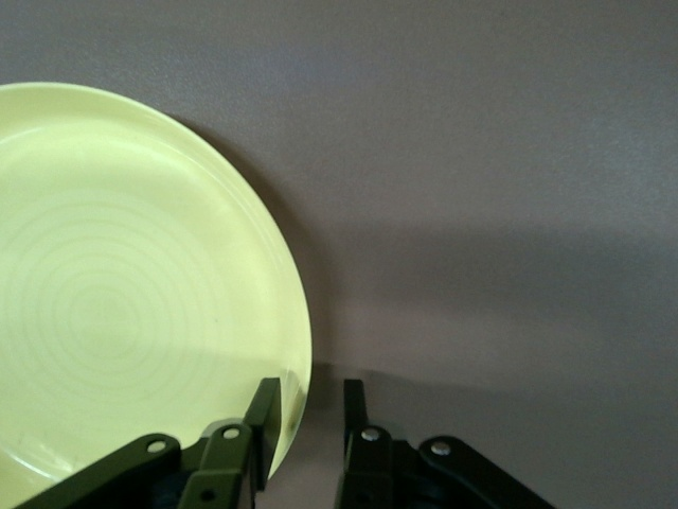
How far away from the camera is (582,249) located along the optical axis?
0.506 ft

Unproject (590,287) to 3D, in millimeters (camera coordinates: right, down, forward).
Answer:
(95, 12, 156)

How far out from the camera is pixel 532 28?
143 millimetres

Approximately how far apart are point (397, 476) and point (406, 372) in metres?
0.063

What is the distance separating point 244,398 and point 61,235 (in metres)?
0.097

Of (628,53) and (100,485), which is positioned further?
(628,53)

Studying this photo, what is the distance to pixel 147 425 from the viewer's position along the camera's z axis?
0.562 ft

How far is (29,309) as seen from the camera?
6.58 inches

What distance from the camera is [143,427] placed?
17.2 centimetres

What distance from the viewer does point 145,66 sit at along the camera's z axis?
153mm

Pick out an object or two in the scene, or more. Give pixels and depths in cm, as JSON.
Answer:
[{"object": "round pale-yellow plate", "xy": [127, 298], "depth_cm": 16.3}]

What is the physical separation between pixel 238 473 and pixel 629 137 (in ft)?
0.547

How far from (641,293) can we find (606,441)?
0.205ft

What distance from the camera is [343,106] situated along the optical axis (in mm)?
151

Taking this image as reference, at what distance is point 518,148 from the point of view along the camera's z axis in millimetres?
150

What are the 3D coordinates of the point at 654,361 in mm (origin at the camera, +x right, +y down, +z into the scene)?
(122, 41, 159)

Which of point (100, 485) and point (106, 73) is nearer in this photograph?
point (100, 485)
